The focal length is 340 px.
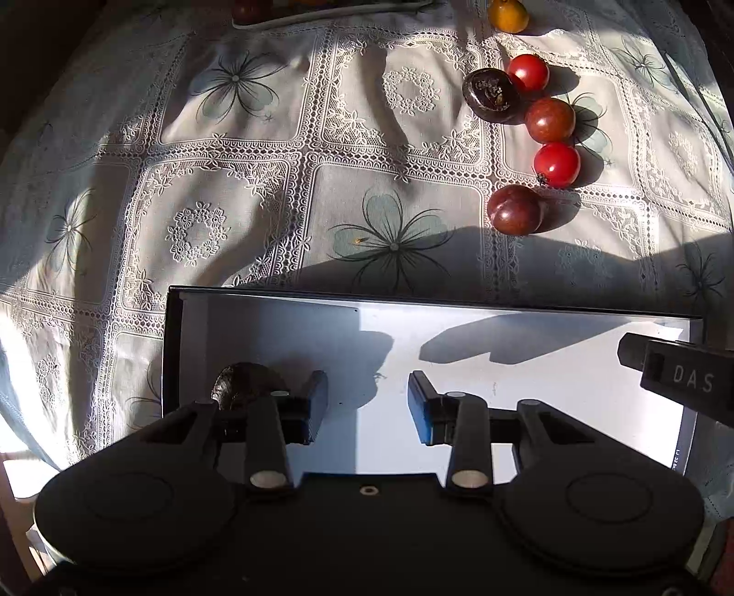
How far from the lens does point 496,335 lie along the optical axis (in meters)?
0.192

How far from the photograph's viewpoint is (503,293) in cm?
20.9

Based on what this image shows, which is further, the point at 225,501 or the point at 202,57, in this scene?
the point at 202,57

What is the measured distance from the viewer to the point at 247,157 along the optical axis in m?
0.213

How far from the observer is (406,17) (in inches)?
8.61

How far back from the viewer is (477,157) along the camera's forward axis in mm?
222

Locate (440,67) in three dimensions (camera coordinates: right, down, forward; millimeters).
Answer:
(54, -179, 217)

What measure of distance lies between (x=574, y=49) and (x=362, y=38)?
196 mm

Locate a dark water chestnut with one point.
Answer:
[242,383]

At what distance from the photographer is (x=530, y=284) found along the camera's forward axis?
8.23 inches

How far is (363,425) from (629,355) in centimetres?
15.4

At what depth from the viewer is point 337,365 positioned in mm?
192

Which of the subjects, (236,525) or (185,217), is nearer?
(236,525)

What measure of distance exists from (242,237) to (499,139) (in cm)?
19.4

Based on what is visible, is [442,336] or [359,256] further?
[359,256]

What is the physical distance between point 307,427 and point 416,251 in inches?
5.63

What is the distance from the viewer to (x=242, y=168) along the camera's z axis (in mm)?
212

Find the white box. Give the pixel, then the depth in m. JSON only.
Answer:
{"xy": [504, 380], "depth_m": 0.188}

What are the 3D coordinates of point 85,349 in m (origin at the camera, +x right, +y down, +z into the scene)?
(-0.210, 0.037, 0.187)
